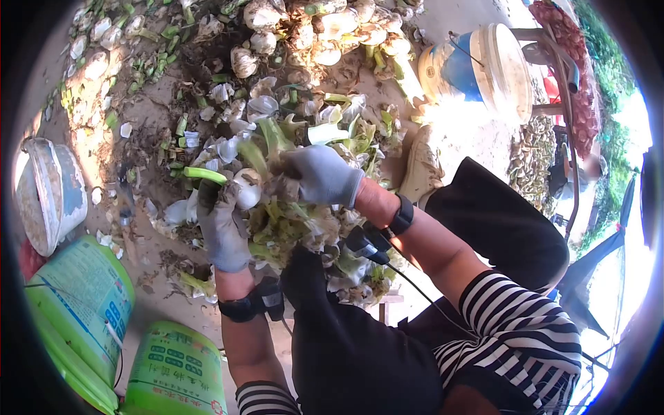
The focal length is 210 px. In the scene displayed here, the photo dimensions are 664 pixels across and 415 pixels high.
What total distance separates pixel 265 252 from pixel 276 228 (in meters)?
0.07

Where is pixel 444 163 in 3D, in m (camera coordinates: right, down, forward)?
(0.339, -0.115, 0.586)

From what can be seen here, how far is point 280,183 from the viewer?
0.832 feet

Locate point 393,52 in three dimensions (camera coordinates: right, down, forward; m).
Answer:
(0.123, -0.307, 0.351)

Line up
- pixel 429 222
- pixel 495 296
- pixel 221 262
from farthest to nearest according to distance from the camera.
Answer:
pixel 429 222, pixel 221 262, pixel 495 296

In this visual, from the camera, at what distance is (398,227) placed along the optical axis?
10.71 inches

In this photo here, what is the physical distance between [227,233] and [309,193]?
11.4cm

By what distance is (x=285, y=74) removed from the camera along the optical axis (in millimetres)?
342

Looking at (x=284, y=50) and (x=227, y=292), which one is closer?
(x=227, y=292)

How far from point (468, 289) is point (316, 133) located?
1.060 ft

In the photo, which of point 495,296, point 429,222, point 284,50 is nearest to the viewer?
point 495,296

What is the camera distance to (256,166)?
28.2cm

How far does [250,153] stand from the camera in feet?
0.92

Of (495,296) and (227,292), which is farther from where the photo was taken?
(227,292)

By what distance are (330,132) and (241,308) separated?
0.32 m

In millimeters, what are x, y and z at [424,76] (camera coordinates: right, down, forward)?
(239, -327, 456)

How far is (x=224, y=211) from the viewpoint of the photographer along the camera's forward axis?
0.752 ft

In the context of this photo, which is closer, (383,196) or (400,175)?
(383,196)

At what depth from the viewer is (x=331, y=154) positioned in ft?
0.92

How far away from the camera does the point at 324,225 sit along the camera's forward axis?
373mm

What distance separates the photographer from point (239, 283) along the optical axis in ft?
0.83

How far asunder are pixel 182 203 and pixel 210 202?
0.18 meters

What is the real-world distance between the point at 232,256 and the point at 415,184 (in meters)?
0.42
